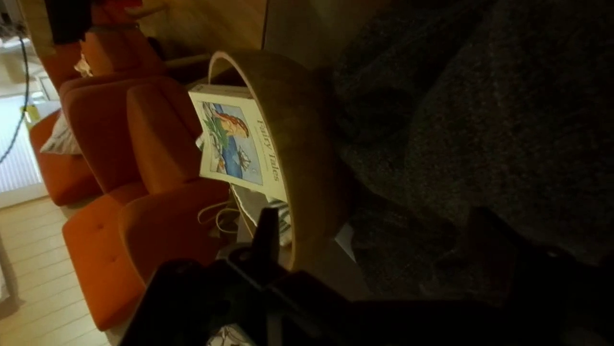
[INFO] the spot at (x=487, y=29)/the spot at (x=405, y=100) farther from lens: The spot at (x=405, y=100)
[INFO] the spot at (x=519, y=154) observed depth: 6.8 inches
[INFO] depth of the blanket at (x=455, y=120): 7.6 inches
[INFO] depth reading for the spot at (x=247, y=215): 20.5 inches
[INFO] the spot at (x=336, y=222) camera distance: 15.3 inches
